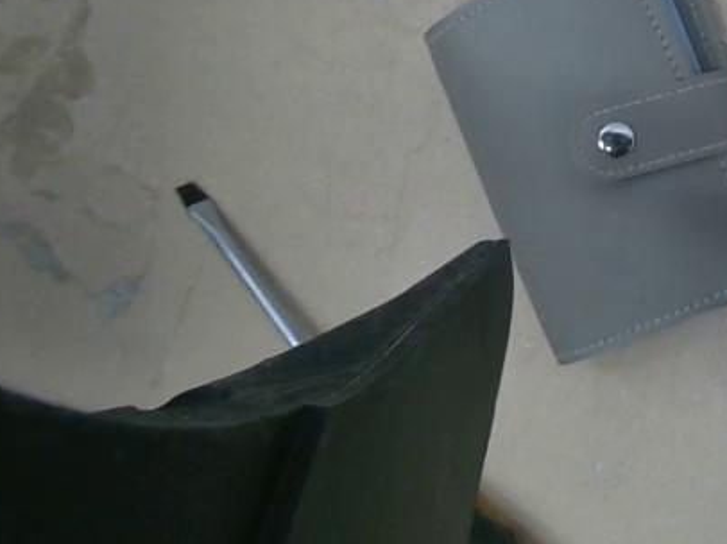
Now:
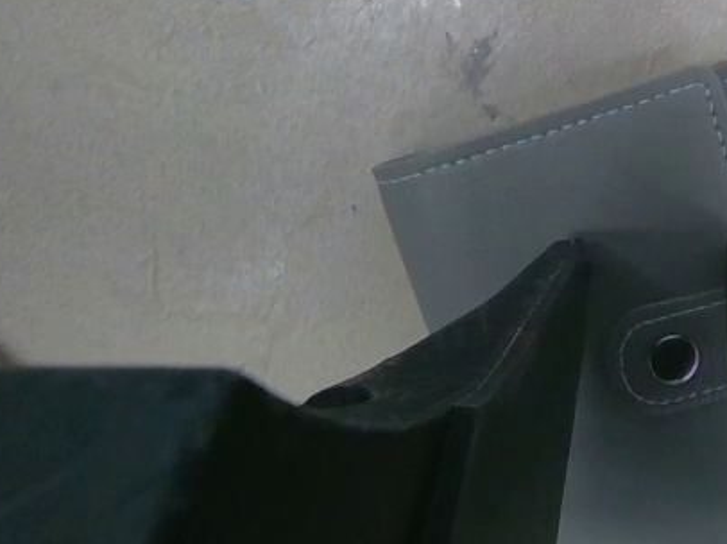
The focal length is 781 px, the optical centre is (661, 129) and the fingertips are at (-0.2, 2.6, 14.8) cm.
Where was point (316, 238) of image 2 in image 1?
[423, 161]
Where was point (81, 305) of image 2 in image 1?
[285, 207]
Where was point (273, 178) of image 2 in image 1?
[398, 119]
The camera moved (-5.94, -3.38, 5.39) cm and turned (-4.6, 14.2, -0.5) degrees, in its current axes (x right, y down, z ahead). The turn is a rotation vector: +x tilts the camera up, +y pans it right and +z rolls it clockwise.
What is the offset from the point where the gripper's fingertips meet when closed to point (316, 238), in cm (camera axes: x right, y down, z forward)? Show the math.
In image 1: (423, 161)
Lens distortion: small
Corrected for the turn = (423, 161) rotated by (4.6, -14.2, 0.5) degrees = (189, 95)
Disparity in y = 95 - 238 = -143 px
Pixels from centre = 95 - 129 = -34 px
Depth = (focal length × move down - pixels from centre × move ahead) / disparity = (781 × (-3.38) - (-34) × 5.39) / (-143) = (-2639.78 - (-183.26)) / (-143) = -2456.52 / (-143) = 17.2 cm
Right of the camera = (x - centre x) × depth / focal length = (316 - 661) × 17.2 / 781 = -7.6 cm
Down from the camera = (y - centre y) × depth / focal length = (238 - 129) × 17.2 / 781 = 2.4 cm
Offset = (right, down, depth) - fingertips = (-7.6, 2.4, 17.2) - (-0.2, 2.6, 14.8) = (-7.4, -0.2, 2.4) cm
Between the fingers? no
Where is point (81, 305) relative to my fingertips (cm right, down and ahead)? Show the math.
In image 1: (285, 207)
Lens distortion: small
Corrected for the turn = (285, 207) rotated by (4.6, -14.2, 0.5) degrees = (10, 147)
Disparity in y = 147 - 305 = -158 px
Pixels from centre = 147 - 129 = 18 px
Depth = (focal length × move down - pixels from centre × move ahead) / disparity = (781 × (-3.38) - 18 × 5.39) / (-158) = (-2639.78 - 97.02) / (-158) = -2736.8 / (-158) = 17.3 cm
Right of the camera ≈ -13.1 cm
Down from the camera ≈ 4.0 cm
Offset = (right, down, depth) - fingertips = (-13.1, 4.0, 17.3) - (-0.2, 2.6, 14.8) = (-12.9, 1.4, 2.5) cm
Between the fingers? no
